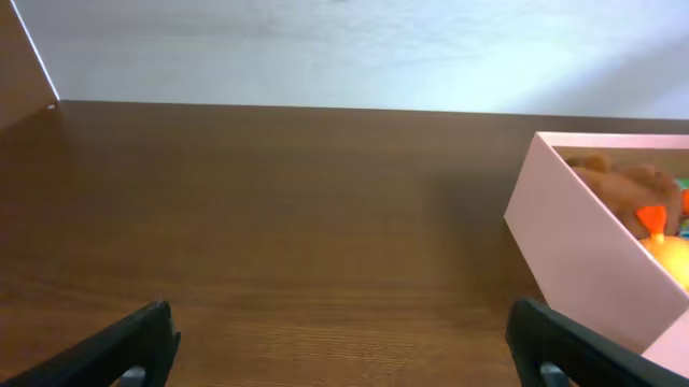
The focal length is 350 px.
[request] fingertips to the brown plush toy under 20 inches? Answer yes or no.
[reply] yes
